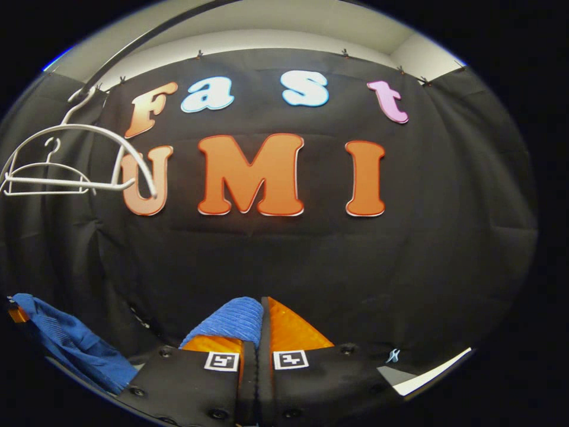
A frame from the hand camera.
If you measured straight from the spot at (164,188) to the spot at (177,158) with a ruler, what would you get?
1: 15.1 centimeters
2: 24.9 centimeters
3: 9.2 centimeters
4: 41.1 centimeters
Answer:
1
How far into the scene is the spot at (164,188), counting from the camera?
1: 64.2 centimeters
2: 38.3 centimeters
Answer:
1
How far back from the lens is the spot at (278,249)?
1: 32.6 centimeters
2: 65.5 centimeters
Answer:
2
